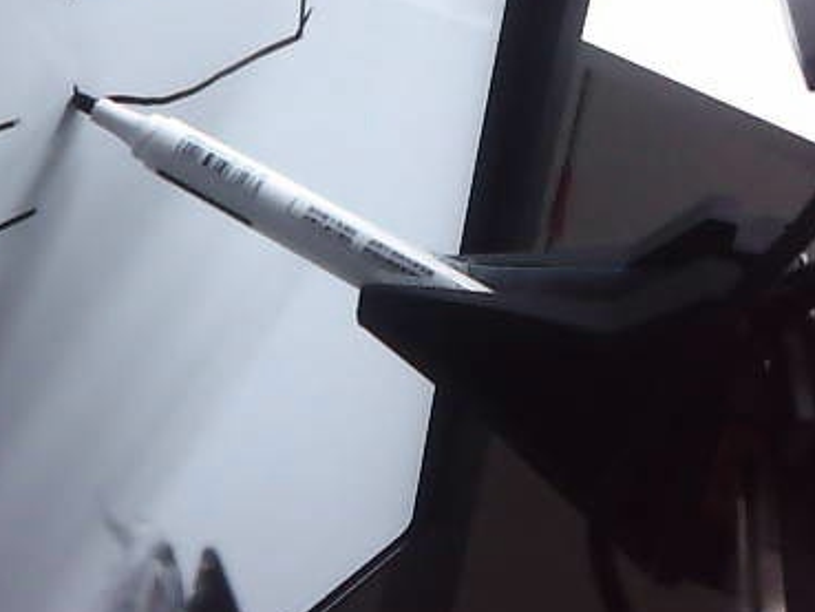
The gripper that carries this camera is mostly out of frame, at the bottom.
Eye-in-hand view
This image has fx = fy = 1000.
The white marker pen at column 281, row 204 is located 151 millimetres from the end effector's fingertips.
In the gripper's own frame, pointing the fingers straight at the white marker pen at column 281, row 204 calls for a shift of 9 millimetres right and 42 millimetres down.
